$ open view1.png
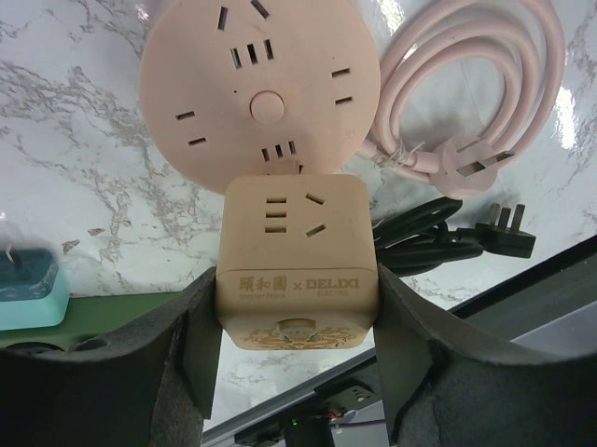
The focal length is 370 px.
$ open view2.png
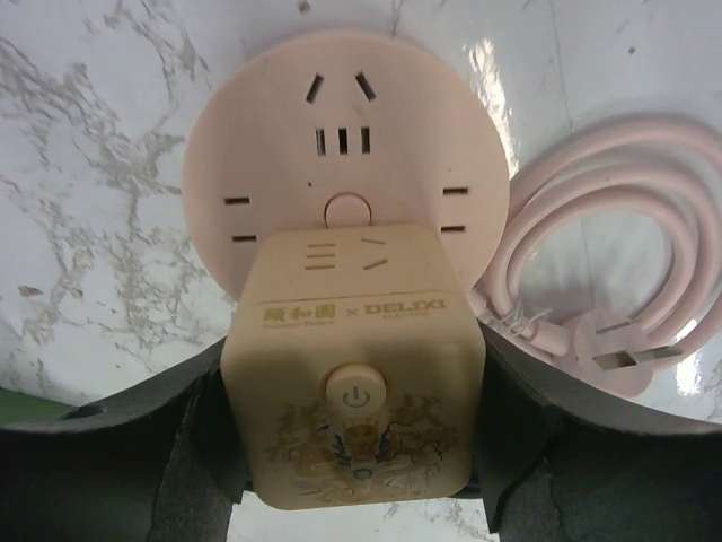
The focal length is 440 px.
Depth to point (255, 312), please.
0.097 m
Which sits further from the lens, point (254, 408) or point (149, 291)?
point (149, 291)
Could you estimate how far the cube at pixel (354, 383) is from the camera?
0.091 m
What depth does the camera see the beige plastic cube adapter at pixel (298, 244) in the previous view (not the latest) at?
0.126 m
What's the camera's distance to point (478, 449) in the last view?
0.116 m
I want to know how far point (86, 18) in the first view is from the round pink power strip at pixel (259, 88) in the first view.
0.073 m
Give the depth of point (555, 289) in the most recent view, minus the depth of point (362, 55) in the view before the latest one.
0.041 m
